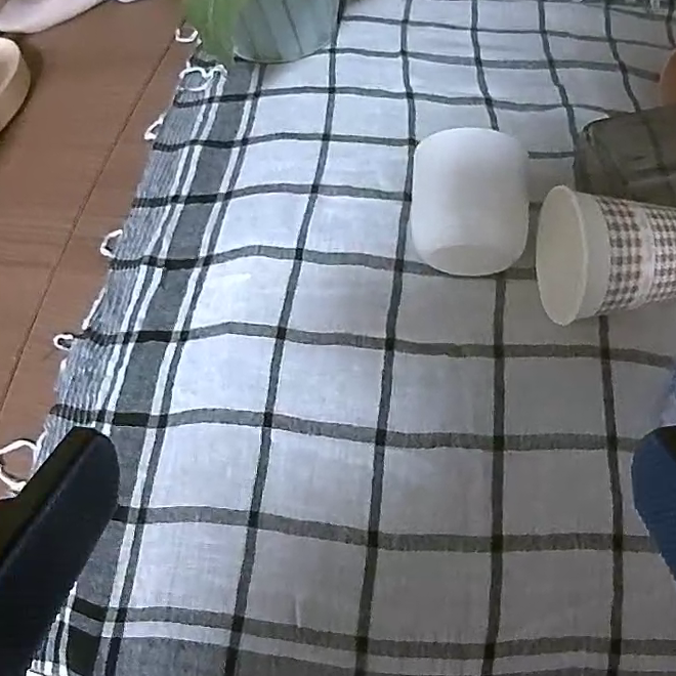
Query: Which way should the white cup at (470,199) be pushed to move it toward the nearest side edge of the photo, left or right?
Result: Right.
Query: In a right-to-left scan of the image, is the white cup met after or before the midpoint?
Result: Before.
